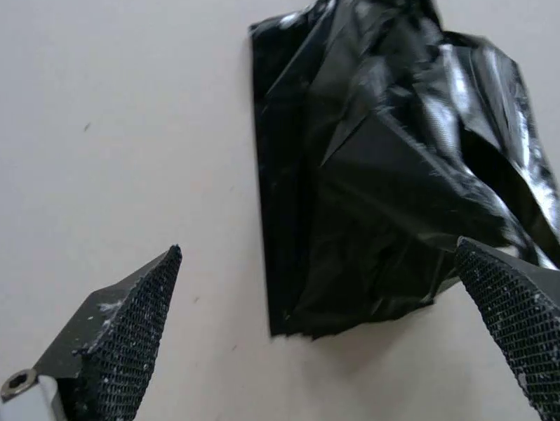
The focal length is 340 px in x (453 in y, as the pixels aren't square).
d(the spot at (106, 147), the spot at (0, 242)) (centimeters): 14.8
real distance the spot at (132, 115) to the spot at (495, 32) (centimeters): 43.2
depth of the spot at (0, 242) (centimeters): 40.9
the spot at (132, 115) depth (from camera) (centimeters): 42.9
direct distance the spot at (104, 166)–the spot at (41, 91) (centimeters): 9.3
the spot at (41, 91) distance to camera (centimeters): 40.8
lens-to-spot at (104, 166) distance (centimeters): 42.2
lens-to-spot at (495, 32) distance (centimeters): 37.9
